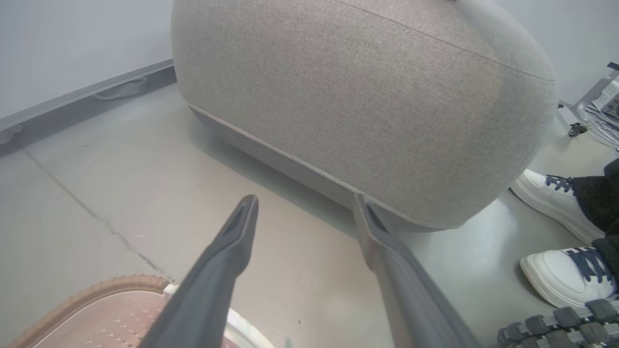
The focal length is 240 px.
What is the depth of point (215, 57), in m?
0.342
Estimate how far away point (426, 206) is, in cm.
31.1
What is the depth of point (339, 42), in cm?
25.8
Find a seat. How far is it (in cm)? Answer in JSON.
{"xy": [362, 96], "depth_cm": 27.0}
